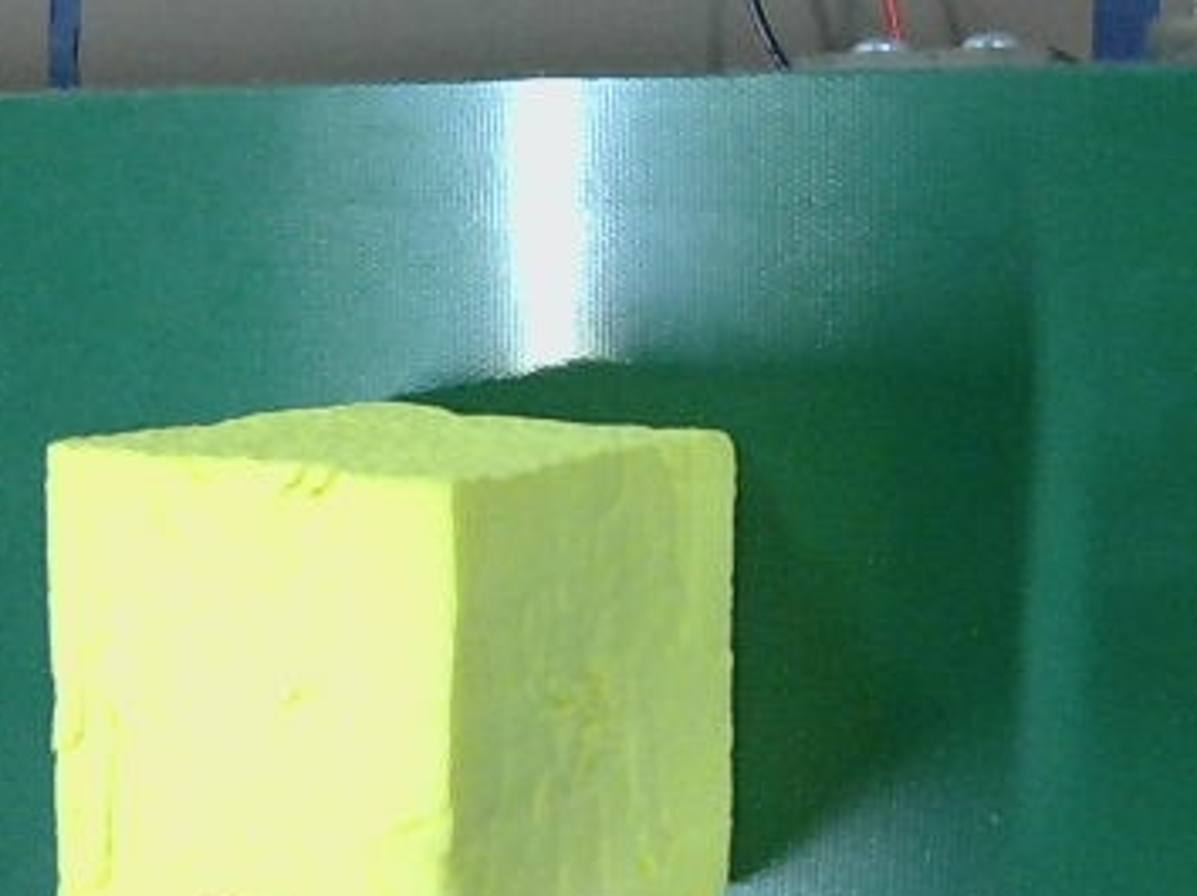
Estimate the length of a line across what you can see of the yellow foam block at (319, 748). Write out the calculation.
Physical size ≈ 8.3 cm
Opposite edges: (52, 748), (732, 748)
Size in pixels = 732 - 52 = 680 px
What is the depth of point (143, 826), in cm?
17.7
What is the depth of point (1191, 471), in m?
0.17
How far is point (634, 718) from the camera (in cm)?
18.3
